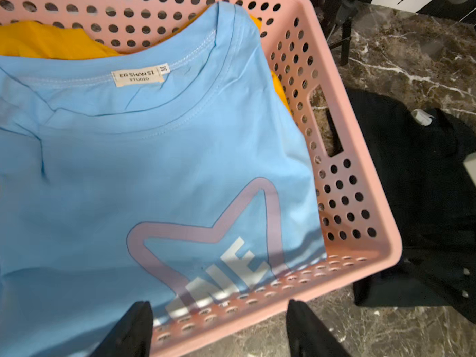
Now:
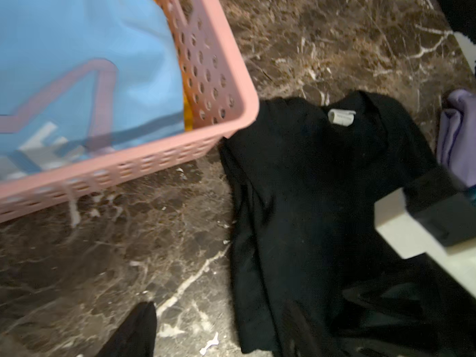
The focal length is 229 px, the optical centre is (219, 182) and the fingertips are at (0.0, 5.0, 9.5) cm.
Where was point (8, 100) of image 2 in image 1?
[206, 214]
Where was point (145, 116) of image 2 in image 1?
[300, 234]
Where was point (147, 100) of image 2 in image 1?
[299, 218]
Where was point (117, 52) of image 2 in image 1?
[273, 172]
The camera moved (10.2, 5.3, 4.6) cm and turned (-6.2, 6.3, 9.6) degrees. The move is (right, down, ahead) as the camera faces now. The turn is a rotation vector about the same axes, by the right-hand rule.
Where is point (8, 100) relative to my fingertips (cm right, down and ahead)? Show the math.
Same point in image 1: (206, 214)
Lens distortion: small
Without the rotation = (206, 214) rotated by (6.2, -6.3, -9.6) degrees = (184, 193)
Disparity in x = 184 - 8 = 176 px
Pixels from centre = 184 - 219 = -35 px
Depth = (focal length * move right - pixels from centre * move ahead) / disparity = (229 * 10.2 - (-35) * 4.6) / 176 = (2335.8 - (-161)) / 176 = 2496.8 / 176 = 14.2 cm
Right of the camera ≈ -13.2 cm
Down from the camera ≈ -4.8 cm
Offset = (right, down, depth) - fingertips = (-13.2, -4.8, 14.2) - (0.0, 5.0, 9.5) = (-13.2, -9.8, 4.7) cm
Between the fingers? no
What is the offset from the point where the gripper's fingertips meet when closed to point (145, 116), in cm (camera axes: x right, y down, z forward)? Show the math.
Same point in image 1: (300, 234)
Lens distortion: small
Without the rotation = (300, 234) rotated by (6.2, -6.3, -9.6) degrees = (277, 196)
Disparity in x = 277 - 145 = 132 px
Pixels from centre = 277 - 219 = 58 px
Depth = (focal length * move right - pixels from centre * move ahead) / disparity = (229 * 10.2 - 58 * 4.6) / 132 = (2335.8 - 266.8) / 132 = 2069 / 132 = 15.7 cm
Right of the camera ≈ -5.1 cm
Down from the camera ≈ -4.2 cm
Offset = (right, down, depth) - fingertips = (-5.1, -4.2, 15.7) - (0.0, 5.0, 9.5) = (-5.1, -9.2, 6.2) cm
Between the fingers? no
